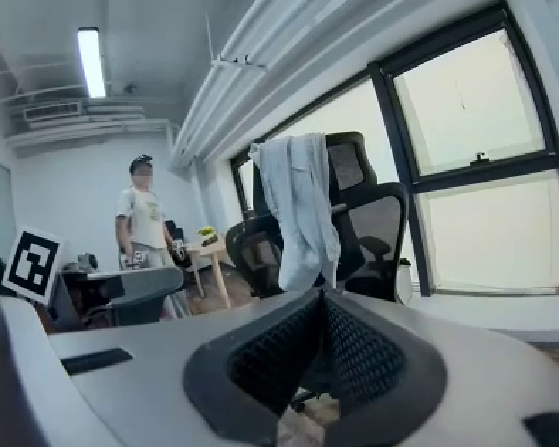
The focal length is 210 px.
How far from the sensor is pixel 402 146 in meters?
1.171

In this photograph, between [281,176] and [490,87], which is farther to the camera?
[490,87]

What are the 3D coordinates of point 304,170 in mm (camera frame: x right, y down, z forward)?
(47, -102, 409)

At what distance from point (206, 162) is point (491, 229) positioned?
3.750 meters

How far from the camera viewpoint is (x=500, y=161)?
747 mm

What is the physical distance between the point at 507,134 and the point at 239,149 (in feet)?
9.533

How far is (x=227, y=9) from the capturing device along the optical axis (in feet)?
5.759

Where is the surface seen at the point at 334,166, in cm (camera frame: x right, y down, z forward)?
(13.1, -13.7, 49.6)

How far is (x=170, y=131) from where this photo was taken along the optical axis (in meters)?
3.383

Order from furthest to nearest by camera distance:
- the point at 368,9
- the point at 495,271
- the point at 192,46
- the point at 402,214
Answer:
the point at 192,46
the point at 495,271
the point at 368,9
the point at 402,214

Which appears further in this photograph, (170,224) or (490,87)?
(170,224)

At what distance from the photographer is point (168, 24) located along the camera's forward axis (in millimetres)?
1810

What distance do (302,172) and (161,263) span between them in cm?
187.5

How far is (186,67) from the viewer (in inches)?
107.86

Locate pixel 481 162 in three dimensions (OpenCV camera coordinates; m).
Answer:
(1.128, -0.299, 0.844)

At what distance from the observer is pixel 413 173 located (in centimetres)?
119.1

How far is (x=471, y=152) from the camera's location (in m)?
0.878

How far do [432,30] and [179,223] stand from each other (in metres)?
4.139

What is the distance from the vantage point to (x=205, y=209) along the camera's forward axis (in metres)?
3.827

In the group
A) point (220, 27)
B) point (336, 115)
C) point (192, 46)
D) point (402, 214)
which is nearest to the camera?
point (402, 214)

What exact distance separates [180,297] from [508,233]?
264.8cm

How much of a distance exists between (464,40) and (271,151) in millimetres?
1323
